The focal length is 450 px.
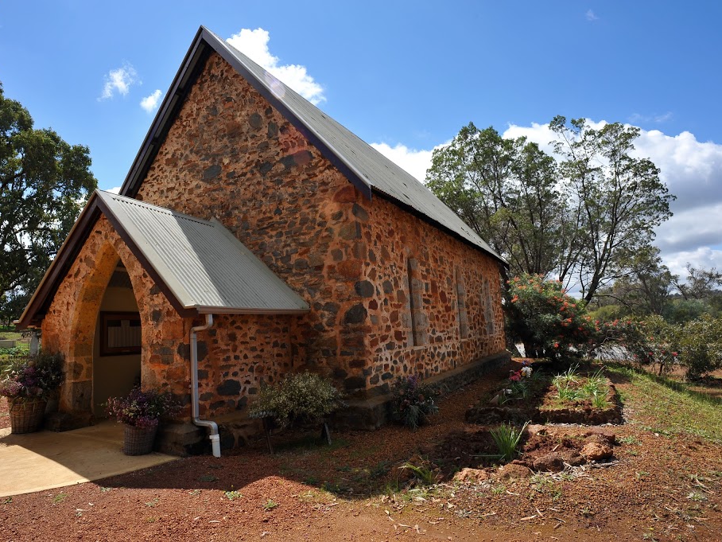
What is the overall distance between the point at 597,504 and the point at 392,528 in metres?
1.98

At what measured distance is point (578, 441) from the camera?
5931 mm

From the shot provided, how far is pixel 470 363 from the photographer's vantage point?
13.6m

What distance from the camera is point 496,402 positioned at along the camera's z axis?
9124mm

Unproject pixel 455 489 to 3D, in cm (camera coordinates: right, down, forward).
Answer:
(101, 235, 490)

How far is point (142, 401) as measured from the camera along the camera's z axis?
21.3 ft

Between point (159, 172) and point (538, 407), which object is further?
point (159, 172)

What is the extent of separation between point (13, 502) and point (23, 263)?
63.5ft

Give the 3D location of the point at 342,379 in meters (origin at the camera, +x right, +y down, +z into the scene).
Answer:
(-0.35, 1.98, 8.25)

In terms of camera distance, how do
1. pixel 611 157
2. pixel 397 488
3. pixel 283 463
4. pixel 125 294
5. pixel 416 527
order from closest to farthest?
pixel 416 527, pixel 397 488, pixel 283 463, pixel 125 294, pixel 611 157

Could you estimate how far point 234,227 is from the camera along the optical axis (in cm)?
998

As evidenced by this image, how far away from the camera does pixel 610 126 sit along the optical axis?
25.5 meters

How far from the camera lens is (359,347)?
322 inches

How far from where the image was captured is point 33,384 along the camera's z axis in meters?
7.91

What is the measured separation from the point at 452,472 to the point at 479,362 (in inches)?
353

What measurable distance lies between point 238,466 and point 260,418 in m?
1.20

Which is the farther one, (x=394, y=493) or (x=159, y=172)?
(x=159, y=172)

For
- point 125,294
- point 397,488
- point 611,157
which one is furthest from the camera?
point 611,157

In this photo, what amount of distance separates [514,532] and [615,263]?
27939 mm

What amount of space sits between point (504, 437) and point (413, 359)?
4.15 meters

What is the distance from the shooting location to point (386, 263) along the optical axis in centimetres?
918

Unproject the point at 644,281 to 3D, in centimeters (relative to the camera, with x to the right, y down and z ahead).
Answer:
(2607, 95, 4229)

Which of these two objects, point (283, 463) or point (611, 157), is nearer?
point (283, 463)
